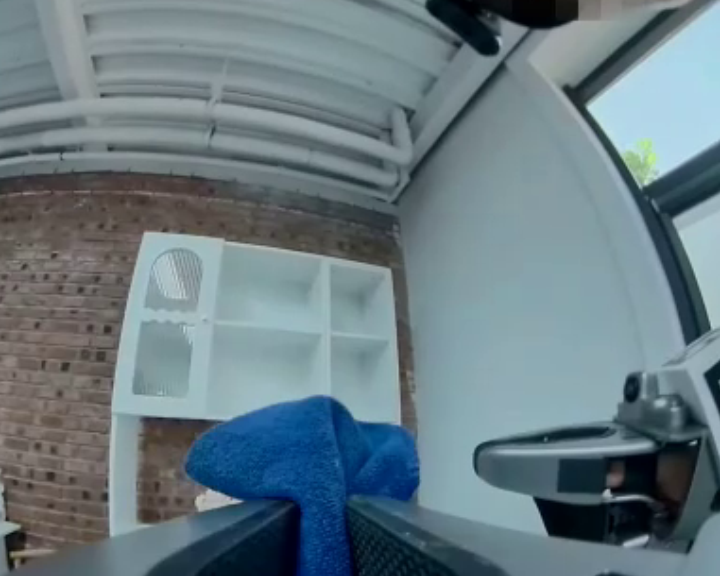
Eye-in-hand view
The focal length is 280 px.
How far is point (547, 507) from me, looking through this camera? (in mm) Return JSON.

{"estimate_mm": 126}

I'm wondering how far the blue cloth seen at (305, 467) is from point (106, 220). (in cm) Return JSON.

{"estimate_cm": 164.7}

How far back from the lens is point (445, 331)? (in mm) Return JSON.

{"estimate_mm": 1405}

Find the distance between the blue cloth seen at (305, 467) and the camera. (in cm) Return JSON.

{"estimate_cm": 9.1}

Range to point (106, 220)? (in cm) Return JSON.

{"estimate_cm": 111.8}

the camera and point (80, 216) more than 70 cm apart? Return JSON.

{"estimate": true}

